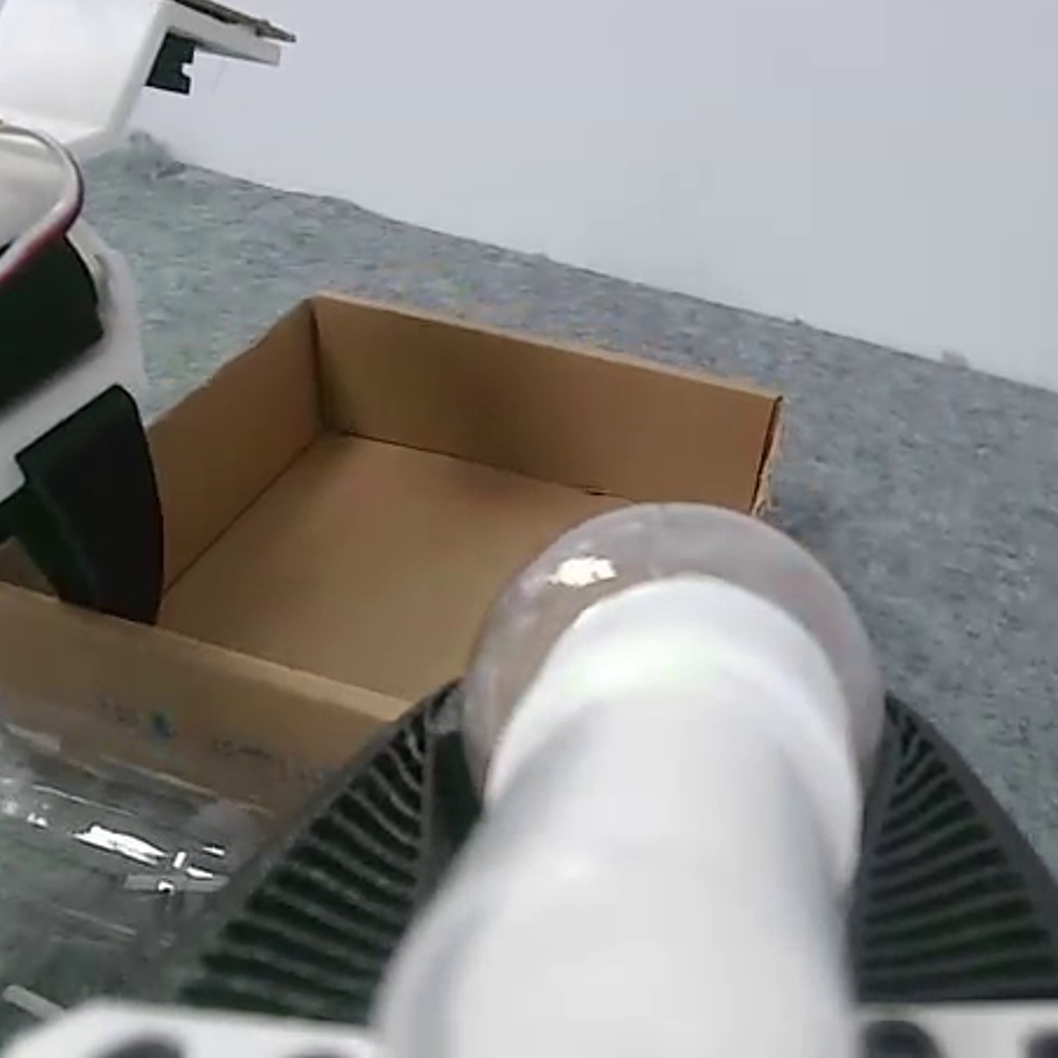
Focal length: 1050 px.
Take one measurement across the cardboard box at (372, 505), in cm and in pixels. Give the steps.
Physical size ≈ 19.5 cm
Opposite edges: (17, 730), (611, 355)
Apparent size = sqrt((611 - 17)^2 + (730 - 355)^2) = 702 px
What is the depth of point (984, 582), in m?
0.333
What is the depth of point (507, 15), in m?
0.457
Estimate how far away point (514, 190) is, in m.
0.503
